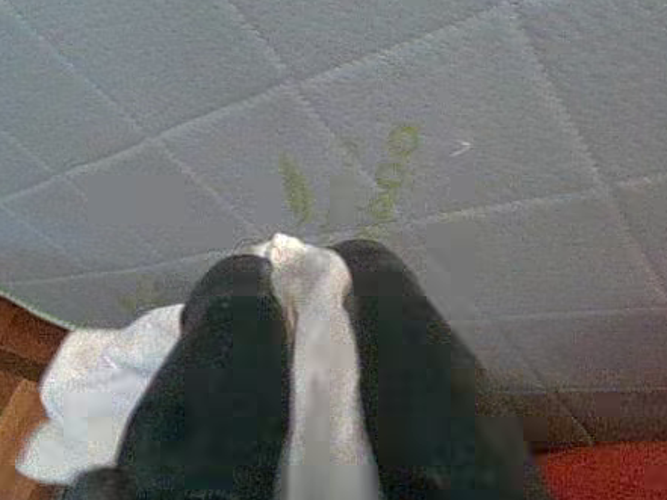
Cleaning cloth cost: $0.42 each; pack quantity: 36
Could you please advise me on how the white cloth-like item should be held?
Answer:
Pinch it gently but firmly so that the soft, flexible material doesn't slip or tear.
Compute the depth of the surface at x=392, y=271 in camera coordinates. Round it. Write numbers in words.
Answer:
Eight centimetres
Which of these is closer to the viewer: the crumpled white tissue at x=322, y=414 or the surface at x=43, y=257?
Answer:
The crumpled white tissue at x=322, y=414
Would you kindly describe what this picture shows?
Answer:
Two dark gripper fingers hold a soft white item over a pale grey-blue quilted surface with faint green markings, with more white material to the left.
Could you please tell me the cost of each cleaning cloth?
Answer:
$0.42 each
